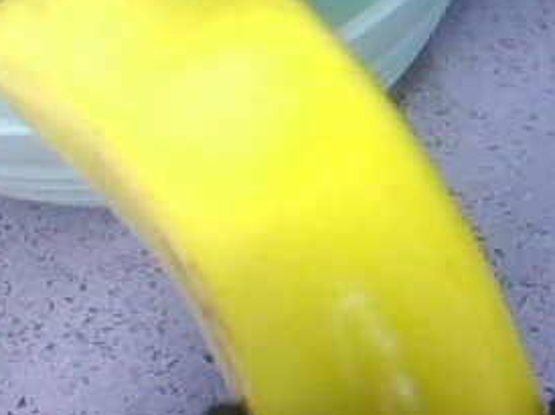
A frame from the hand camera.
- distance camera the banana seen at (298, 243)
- That's 10 cm.
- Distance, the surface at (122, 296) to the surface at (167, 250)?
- approx 18 cm
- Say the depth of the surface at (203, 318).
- Close to 10 cm.
